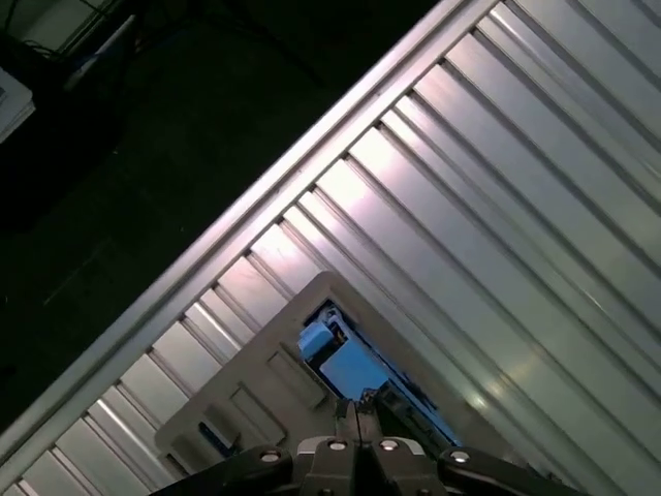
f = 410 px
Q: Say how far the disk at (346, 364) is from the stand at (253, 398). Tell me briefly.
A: That's roughly 171 millimetres.
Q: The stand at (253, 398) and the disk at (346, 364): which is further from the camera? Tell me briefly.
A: The stand is the farther one.
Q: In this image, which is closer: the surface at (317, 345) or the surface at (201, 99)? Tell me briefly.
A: The surface at (317, 345) is the nearer one.
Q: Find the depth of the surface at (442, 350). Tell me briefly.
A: About 347 millimetres.
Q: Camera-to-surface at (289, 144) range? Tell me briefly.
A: Its depth is about 1172 millimetres.
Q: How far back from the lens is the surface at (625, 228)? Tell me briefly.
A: Around 347 millimetres.
